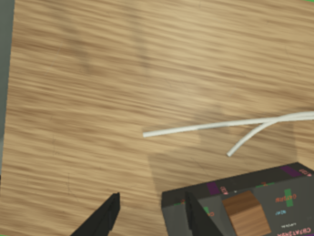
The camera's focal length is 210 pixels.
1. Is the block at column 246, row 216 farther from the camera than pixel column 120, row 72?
no
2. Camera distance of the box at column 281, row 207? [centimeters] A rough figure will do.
19 cm
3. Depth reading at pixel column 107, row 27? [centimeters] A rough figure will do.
21 cm
